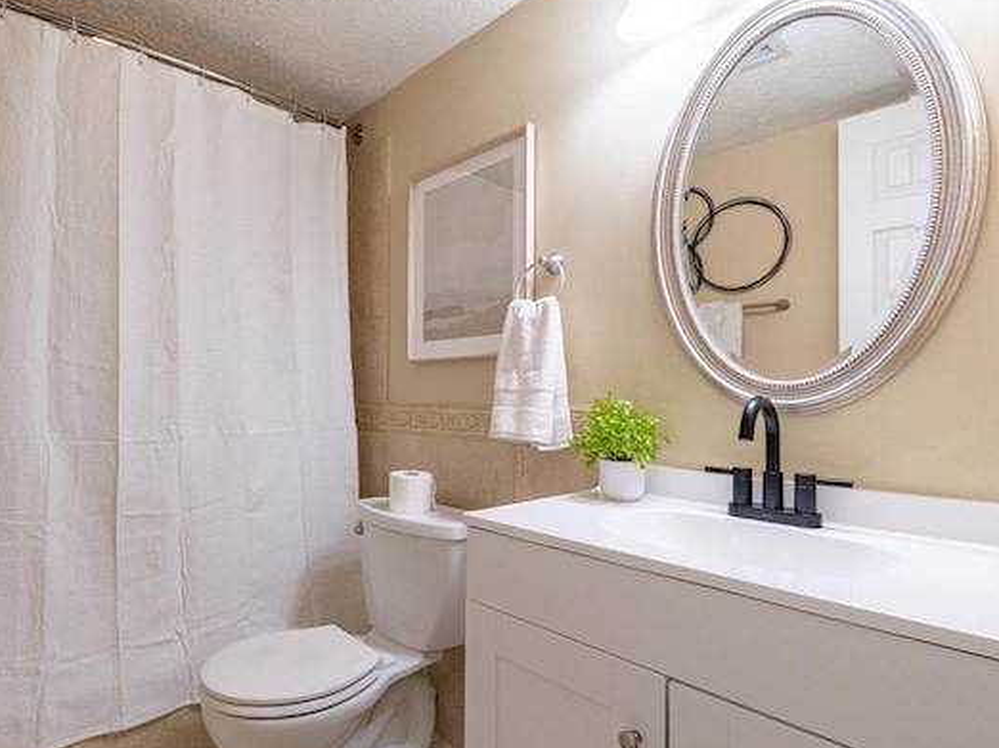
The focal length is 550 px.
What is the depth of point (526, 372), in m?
1.314
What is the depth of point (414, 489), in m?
1.522
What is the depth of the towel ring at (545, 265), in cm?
142.5
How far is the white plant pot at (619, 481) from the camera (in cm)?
114.4
